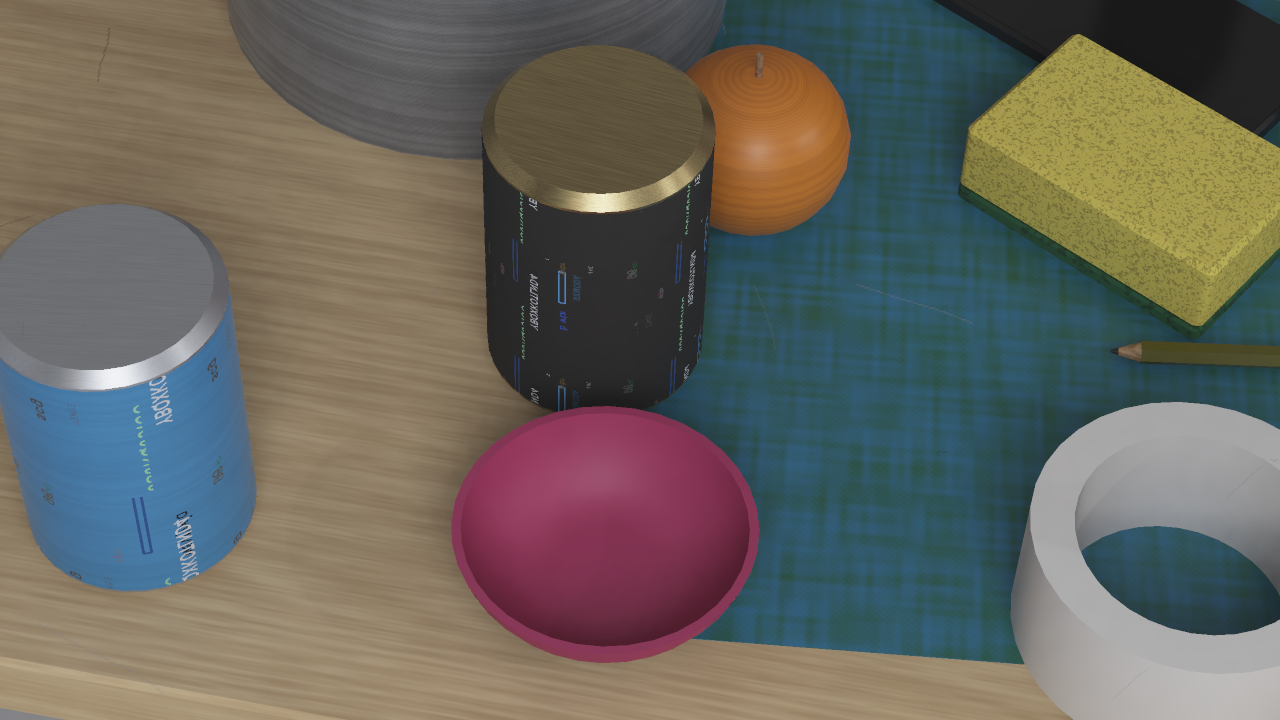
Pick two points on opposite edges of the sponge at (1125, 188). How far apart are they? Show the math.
True size ≈ 7.4 cm
Endpoints: (1077, 268), (1183, 94)
Size in pixels = √((1183 − 1077)² + (268 − 94)²) = 204 px
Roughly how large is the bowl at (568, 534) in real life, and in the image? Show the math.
True size ≈ 9.6 cm
Endpoints: (452, 534), (758, 534)
Size in pixels = 758 − 452 = 306 px
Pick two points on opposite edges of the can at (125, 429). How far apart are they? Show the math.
True size ≈ 12.6 cm
Endpoints: (95, 205), (148, 590)
Size in pixels = √((148 − 95)² + (590 − 205)²) = 389 px
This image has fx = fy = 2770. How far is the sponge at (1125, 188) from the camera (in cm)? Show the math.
Distance from the camera = focal length × true size / size in pixels = 2770 × 7.4 / 204 = 100.5 cm
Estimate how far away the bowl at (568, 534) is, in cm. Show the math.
Distance from the camera = focal length × true size / size in pixels = 2770 × 9.6 / 306 = 86.9 cm
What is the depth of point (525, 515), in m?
0.899
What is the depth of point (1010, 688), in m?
0.871
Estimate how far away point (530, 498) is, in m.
0.901
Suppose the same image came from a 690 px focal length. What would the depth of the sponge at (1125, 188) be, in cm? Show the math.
Distance from the camera = focal length × true size / size in pixels = 690 × 7.4 / 204 = 25.0 cm
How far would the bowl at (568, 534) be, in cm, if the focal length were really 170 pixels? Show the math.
Distance from the camera = focal length × true size / size in pixels = 170 × 9.6 / 306 = 5.3 cm
